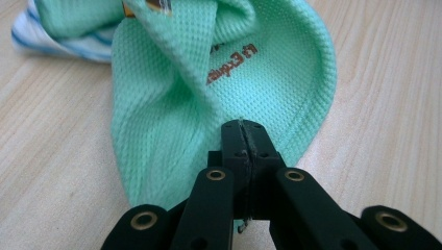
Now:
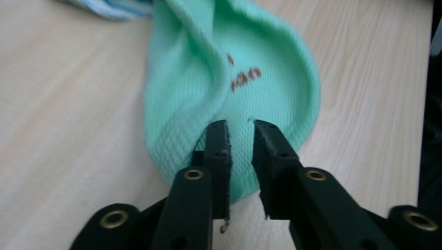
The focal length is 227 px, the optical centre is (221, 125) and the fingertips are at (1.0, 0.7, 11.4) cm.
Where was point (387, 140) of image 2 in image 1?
[413, 117]
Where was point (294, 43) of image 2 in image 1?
[303, 15]
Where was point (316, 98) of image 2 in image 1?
[332, 70]
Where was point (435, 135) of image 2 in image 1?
out of view
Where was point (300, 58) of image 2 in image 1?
[311, 32]
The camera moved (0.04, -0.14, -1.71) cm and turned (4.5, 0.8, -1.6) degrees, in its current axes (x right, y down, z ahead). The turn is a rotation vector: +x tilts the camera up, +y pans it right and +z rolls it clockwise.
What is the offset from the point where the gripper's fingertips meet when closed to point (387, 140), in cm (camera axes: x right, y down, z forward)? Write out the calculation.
In image 1: (413, 117)
Lens distortion: small
Without the rotation = (413, 117) rotated by (-4.5, -0.8, 1.6) degrees = (408, 140)
Shift in x = 408 - 387 = 21 px
Pixels from centre = 408 - 221 = 187 px
Depth = (focal length * move right - pixels from centre * move ahead) / shift = (227 * 0.04 - 187 * (-1.71)) / 21 = (9.08 - (-319.77)) / 21 = 328.85 / 21 = 15.7 cm
Right of the camera = (x - centre x) * depth / focal length = (387 - 221) * 15.7 / 227 = 11.5 cm
Down from the camera = (y - centre y) * depth / focal length = (140 - 125) * 15.7 / 227 = 1.0 cm
Offset = (right, down, depth) - fingertips = (11.5, 1.0, 15.7) - (1.0, 0.7, 11.4) = (10.5, 0.3, 4.3) cm
Between the fingers? no
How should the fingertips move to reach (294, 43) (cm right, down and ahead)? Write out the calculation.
In image 1: (303, 15)
Lens distortion: small
Without the rotation = (303, 15) rotated by (-4.5, -0.8, 1.6) degrees = (299, 39)
Shift in x = 299 - 294 = 5 px, too small to triangulate
Depth by eye: about 16.1 cm
Right of the camera = (x - centre x) * depth / focal length = (294 - 221) * 16.1 / 227 = 5.2 cm
Down from the camera = (y - centre y) * depth / focal length = (43 - 125) * 16.1 / 227 = -5.8 cm
Offset = (right, down, depth) - fingertips = (5.2, -5.8, 16.1) - (1.0, 0.7, 11.4) = (4.2, -6.5, 4.7) cm
Between the fingers? no
